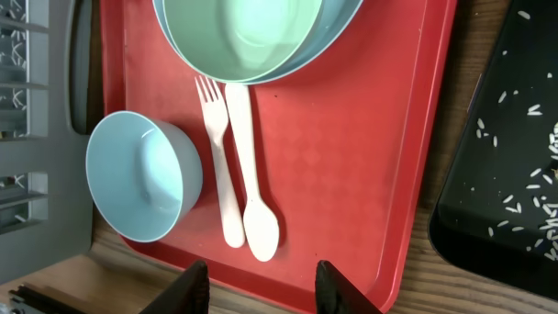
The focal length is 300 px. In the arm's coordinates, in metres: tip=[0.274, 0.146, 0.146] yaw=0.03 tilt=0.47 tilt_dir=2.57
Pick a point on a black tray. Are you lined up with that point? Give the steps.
Black tray: at (491, 169)
Where the gripper would land: (338, 179)
Error right in the picture: about 0.097 m
Error up in the picture: about 0.015 m
Picture right, in the arm's axes = (cos(yaw), sin(yaw)) = (cos(0.03), sin(0.03)) = (1.000, 0.030)
Picture up, in the arm's axes = (-sin(yaw), cos(yaw)) = (-0.030, 1.000)
Move = error right * picture right + error up * picture up = 0.097 * (1.000, 0.030) + 0.015 * (-0.030, 1.000) = (0.097, 0.018) m
Goal = tip + move = (0.274, 0.146) + (0.097, 0.018) = (0.371, 0.164) m
Length of the move = sqrt(0.097^2 + 0.018^2) = 0.099 m
Lined up (within 0.02 m)? 0.099 >= 0.02, so no
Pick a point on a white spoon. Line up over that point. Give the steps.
White spoon: at (261, 223)
Where the gripper would land: (338, 179)
Error right in the picture: about -0.063 m
Error up in the picture: about -0.044 m
Picture right, in the arm's axes = (cos(yaw), sin(yaw)) = (cos(0.03), sin(0.03)) = (1.000, 0.030)
Picture up, in the arm's axes = (-sin(yaw), cos(yaw)) = (-0.030, 1.000)
Move = error right * picture right + error up * picture up = -0.063 * (1.000, 0.030) + (-0.044) * (-0.030, 1.000) = (-0.062, -0.046) m
Goal = tip + move = (0.274, 0.146) + (-0.062, -0.046) = (0.212, 0.100) m
Length of the move = sqrt((-0.062)^2 + (-0.046)^2) = 0.077 m
Already lined up (within 0.02 m)? 0.077 >= 0.02, so no
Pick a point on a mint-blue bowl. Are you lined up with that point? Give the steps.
Mint-blue bowl: at (145, 173)
Where the gripper would land: (338, 179)
Error right in the picture: about -0.203 m
Error up in the picture: about -0.013 m (measured in the arm's xy plane; from this camera angle, the point appears above the landing spot)
Picture right, in the arm's axes = (cos(yaw), sin(yaw)) = (cos(0.03), sin(0.03)) = (1.000, 0.030)
Picture up, in the arm's axes = (-sin(yaw), cos(yaw)) = (-0.030, 1.000)
Move = error right * picture right + error up * picture up = -0.203 * (1.000, 0.030) + (-0.013) * (-0.030, 1.000) = (-0.203, -0.019) m
Goal = tip + move = (0.274, 0.146) + (-0.203, -0.019) = (0.071, 0.127) m
Length of the move = sqrt((-0.203)^2 + (-0.019)^2) = 0.204 m
Lined up (within 0.02 m)? 0.204 >= 0.02, so no
